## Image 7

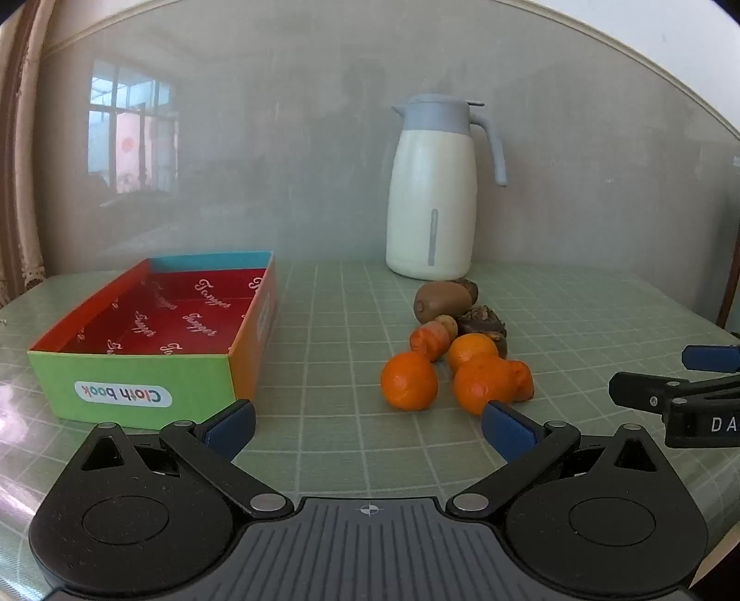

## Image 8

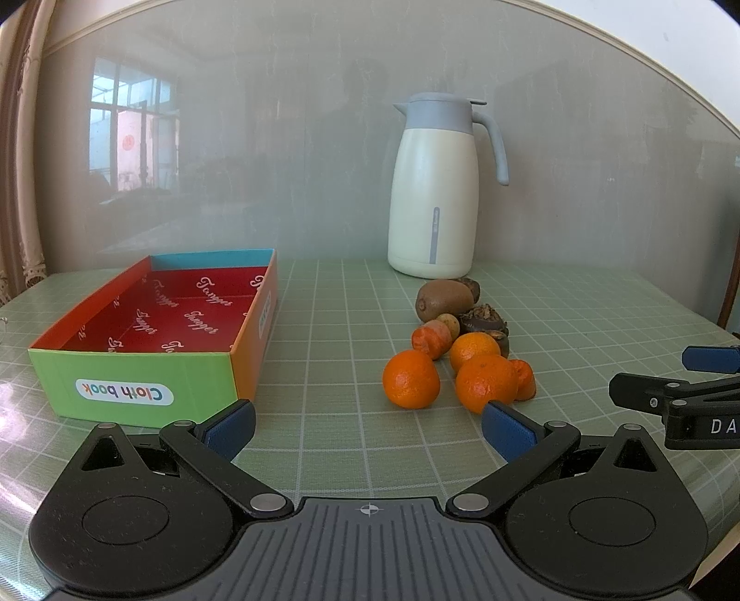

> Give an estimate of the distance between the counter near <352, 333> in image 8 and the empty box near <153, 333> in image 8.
20.3 centimetres
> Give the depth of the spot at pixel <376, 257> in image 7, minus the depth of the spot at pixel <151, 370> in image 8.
41.6 centimetres
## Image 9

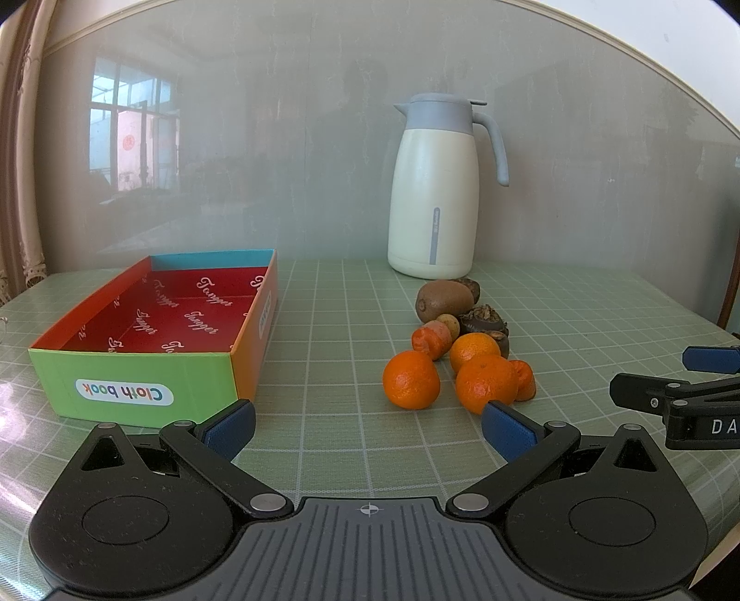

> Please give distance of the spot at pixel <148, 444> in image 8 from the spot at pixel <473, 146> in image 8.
49.2 centimetres
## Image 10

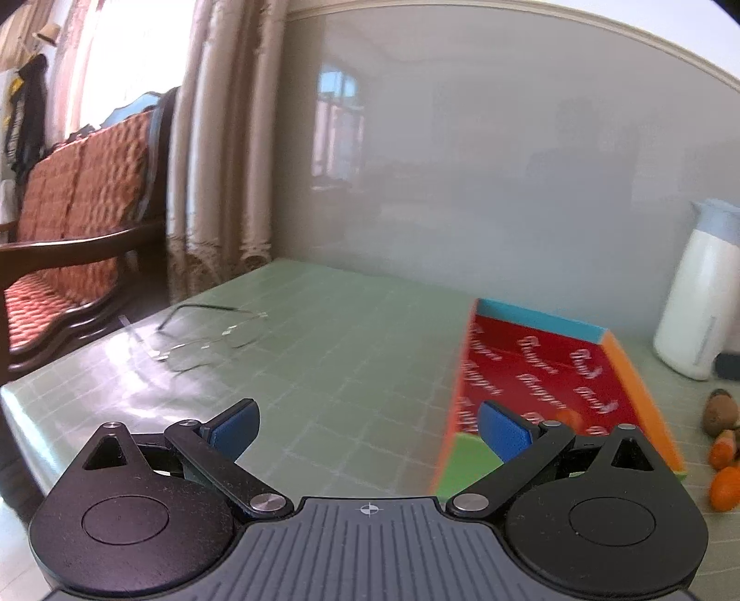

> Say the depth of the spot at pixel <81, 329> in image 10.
51.6 centimetres
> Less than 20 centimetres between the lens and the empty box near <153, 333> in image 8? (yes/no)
no
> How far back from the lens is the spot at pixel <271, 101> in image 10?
52.8 centimetres
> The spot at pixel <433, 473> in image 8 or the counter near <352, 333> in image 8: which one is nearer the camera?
the spot at pixel <433, 473> in image 8
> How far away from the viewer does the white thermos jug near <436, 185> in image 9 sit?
42.5 centimetres
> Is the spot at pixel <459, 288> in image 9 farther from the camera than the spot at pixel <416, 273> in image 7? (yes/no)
no
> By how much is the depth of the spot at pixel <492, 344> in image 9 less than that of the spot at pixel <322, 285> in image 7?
20.2 centimetres
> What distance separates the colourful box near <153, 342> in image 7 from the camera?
28.8 centimetres
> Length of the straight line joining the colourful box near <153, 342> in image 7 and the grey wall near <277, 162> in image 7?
35.8 centimetres
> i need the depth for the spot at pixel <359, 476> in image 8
17.2 centimetres
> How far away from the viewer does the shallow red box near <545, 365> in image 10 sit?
35.5 centimetres
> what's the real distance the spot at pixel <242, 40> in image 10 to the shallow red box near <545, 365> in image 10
74.2 centimetres
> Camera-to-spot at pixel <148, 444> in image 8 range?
7.9 centimetres
